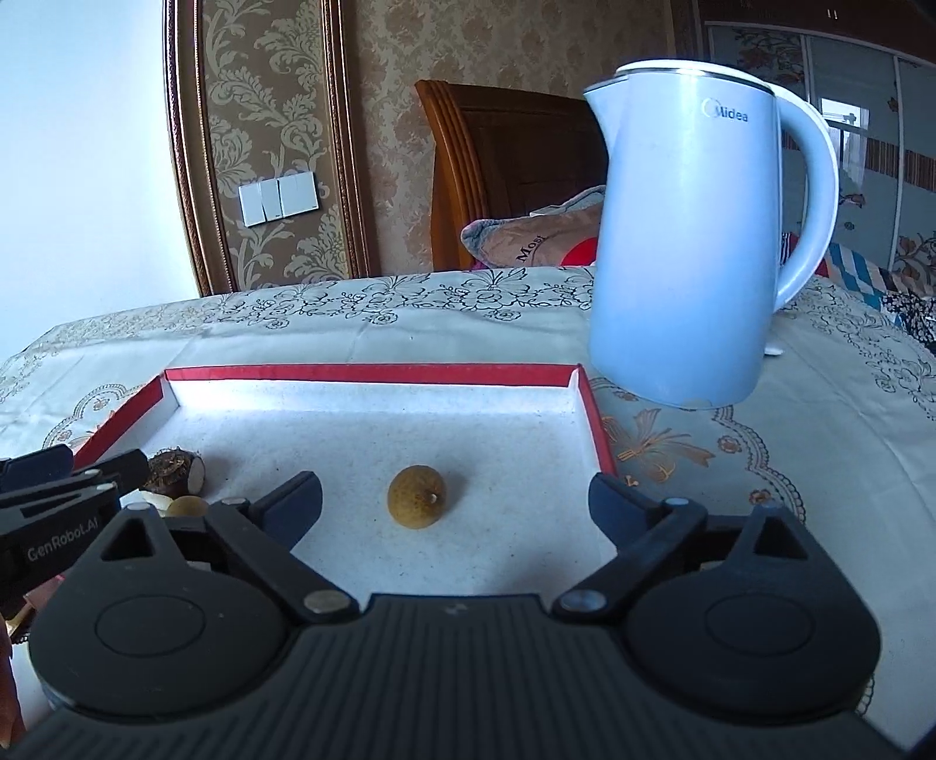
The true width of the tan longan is 2.8 centimeters.
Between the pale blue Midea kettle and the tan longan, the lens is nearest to the tan longan.
